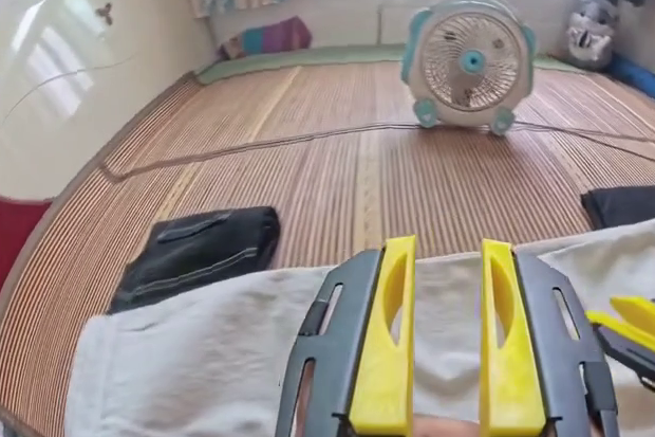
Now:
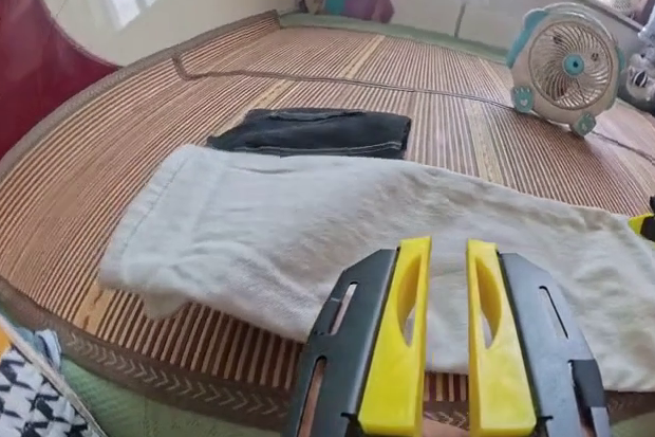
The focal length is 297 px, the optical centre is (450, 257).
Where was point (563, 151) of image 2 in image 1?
[471, 165]
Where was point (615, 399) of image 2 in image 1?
out of view
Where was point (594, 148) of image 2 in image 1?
[515, 145]
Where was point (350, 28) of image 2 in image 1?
[266, 68]
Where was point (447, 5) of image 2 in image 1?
[363, 14]
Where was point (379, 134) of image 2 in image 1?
[236, 242]
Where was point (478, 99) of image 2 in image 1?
[377, 128]
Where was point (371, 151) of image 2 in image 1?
[229, 266]
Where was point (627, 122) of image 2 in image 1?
[568, 93]
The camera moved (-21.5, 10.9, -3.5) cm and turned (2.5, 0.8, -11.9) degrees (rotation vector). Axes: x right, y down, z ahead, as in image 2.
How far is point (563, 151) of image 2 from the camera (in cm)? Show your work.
In image 1: (471, 165)
Lens distortion: too large to triangulate
Depth: about 72.2 cm
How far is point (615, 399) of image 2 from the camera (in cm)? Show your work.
In image 1: out of view, so can't triangulate
Depth: about 31.3 cm
